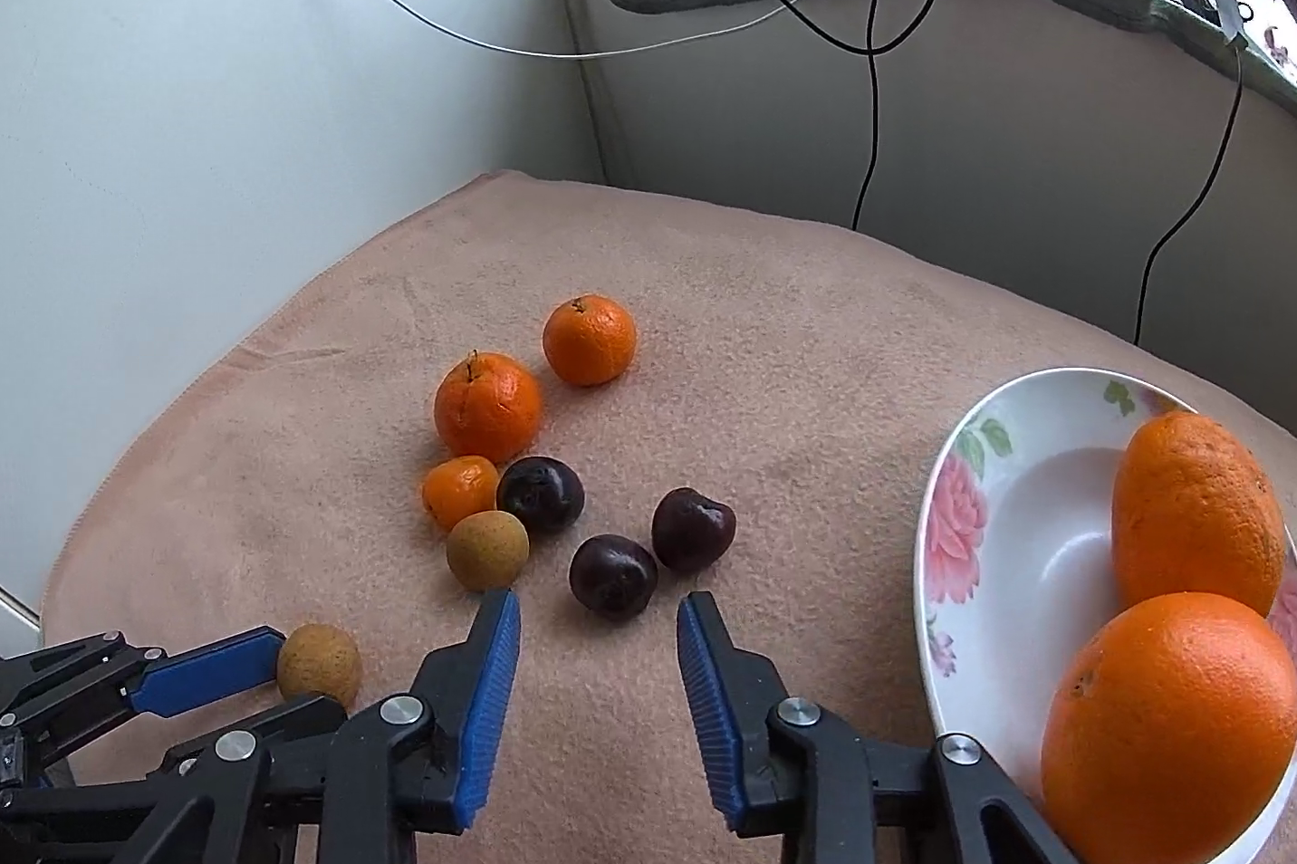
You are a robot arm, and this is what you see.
* **grip width for the dark plum at (611, 574):** 1.0 inches
* **the dark plum at (611, 574) depth estimate:** 5.9 inches
